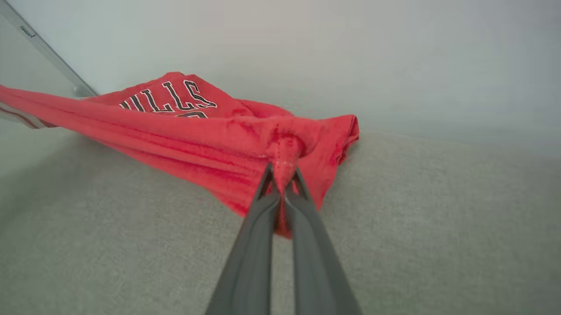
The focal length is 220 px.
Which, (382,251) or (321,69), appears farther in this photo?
(321,69)

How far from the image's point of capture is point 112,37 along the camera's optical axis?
0.472 meters

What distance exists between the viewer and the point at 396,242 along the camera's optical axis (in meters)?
0.173

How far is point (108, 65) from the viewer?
0.554 meters

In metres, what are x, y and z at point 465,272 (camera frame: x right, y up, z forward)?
(0.140, -0.089, 0.153)

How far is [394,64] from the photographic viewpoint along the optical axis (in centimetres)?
32.9

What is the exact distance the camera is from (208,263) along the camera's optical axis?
181mm

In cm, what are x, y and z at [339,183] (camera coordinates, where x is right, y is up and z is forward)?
(6.2, -2.9, 22.0)

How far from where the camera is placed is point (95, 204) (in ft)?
0.784

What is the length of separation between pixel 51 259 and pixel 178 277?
14.8cm

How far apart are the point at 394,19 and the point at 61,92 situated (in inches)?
40.20

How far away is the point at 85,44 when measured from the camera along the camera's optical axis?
522mm

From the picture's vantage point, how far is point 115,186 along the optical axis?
25.4 cm

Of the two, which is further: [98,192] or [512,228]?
[98,192]

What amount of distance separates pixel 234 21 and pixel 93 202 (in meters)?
0.336

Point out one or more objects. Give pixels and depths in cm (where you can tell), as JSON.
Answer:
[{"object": "thin grey strip", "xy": [44, 46], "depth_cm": 58.3}, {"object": "garment", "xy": [206, 131]}]

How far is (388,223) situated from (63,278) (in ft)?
0.995

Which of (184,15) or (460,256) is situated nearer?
(460,256)
